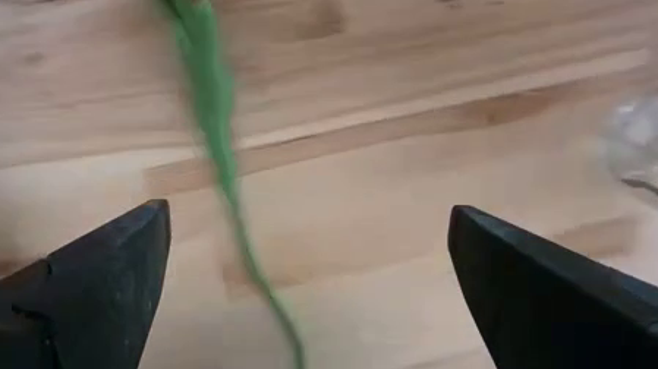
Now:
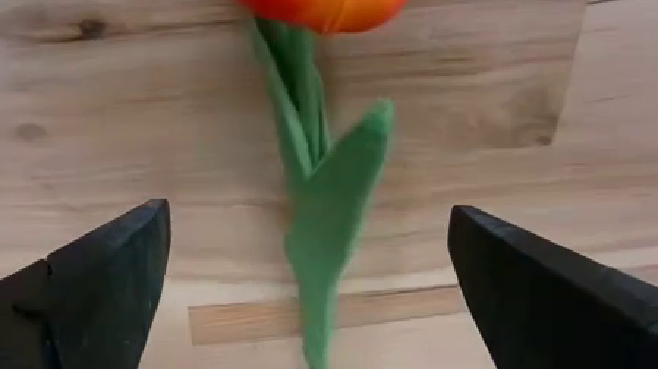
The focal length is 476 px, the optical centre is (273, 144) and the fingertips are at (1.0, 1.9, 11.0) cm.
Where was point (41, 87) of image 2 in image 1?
[37, 30]
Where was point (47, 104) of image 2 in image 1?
[42, 40]
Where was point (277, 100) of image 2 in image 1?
[171, 21]
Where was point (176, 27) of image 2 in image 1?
out of view
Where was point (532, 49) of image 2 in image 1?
out of view
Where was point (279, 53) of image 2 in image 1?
out of view
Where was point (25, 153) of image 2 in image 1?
[32, 71]
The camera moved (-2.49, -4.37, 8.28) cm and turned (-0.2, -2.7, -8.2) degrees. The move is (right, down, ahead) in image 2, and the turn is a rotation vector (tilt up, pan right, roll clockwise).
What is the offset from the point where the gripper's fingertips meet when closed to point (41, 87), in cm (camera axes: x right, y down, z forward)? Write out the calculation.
Match in image 1: (37, 30)
Lens distortion: small
Without the rotation = (37, 30) rotated by (0.2, 2.7, 8.2) degrees = (82, 0)
Disparity in y = 0 − 87 = -87 px
Pixels from centre = 0 − 144 = -144 px
Depth = (focal length × move down − pixels from centre × move ahead) ÷ disparity = (476 × (-4.37) − (-144) × 8.28) ÷ (-87) = (-2080.12 − (-1192.32)) ÷ (-87) = -887.8 ÷ (-87) = 10.2 cm
Right of the camera = (x − centre x) × depth ÷ focal length = (41 − 273) × 10.2 ÷ 476 = -5.0 cm
Down from the camera = (y − centre y) × depth ÷ focal length = (87 − 144) × 10.2 ÷ 476 = -1.2 cm
From the fingertips = (right, down, depth) − fingertips = (-5.0, -1.2, 10.2) − (1.0, 1.9, 11.0) = (-6.0, -3.1, -0.8) cm
Is that point where the fingertips would close? no
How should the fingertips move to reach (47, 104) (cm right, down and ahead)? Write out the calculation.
Match in image 1: (42, 40)
Lens distortion: small
Without the rotation = (42, 40) rotated by (0.2, 2.7, 8.2) degrees = (86, 11)
Disparity in y = 11 − 104 = -93 px
Pixels from centre = 11 − 144 = -133 px
Depth = (focal length × move down − pixels from centre × move ahead) ÷ disparity = (476 × (-4.37) − (-133) × 8.28) ÷ (-93) = (-2080.12 − (-1101.24)) ÷ (-93) = -978.88 ÷ (-93) = 10.5 cm
Right of the camera = (x − centre x) × depth ÷ focal length = (47 − 273) × 10.5 ÷ 476 = -5.0 cm
Down from the camera = (y − centre y) × depth ÷ focal length = (104 − 144) × 10.5 ÷ 476 = -0.9 cm
From the fingertips = (right, down, depth) − fingertips = (-5.0, -0.9, 10.5) − (1.0, 1.9, 11.0) = (-6.0, -2.8, -0.5) cm
Is that point where the fingertips would close? no
